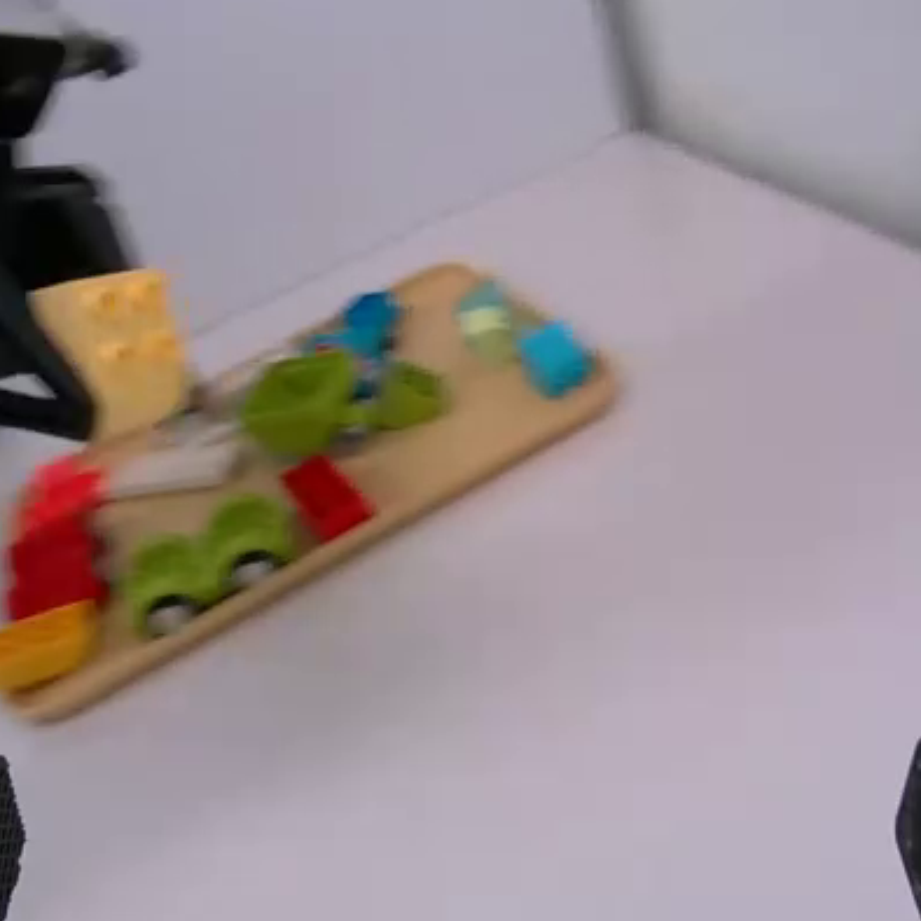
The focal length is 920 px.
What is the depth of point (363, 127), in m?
0.762
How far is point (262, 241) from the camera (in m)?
0.781
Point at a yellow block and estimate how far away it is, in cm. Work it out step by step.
Position in the image: (33, 651)
Endpoints: (26, 620), (46, 680)
Apparent size = sqrt((46 - 26)^2 + (680 - 620)^2) = 63 px
True size: about 3.3 cm
Distance from the camera = focal length * true size / apparent size = 920 * 3.3 / 63 = 48.2 cm
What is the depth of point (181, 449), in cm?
61.6
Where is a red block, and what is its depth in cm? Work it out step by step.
Position in the image: (330, 503)
Endpoints: (299, 513), (348, 480)
Apparent size = sqrt((348 - 299)^2 + (513 - 480)^2) = 59 px
True size: about 3.1 cm
Distance from the camera = focal length * true size / apparent size = 920 * 3.1 / 59 = 48.3 cm
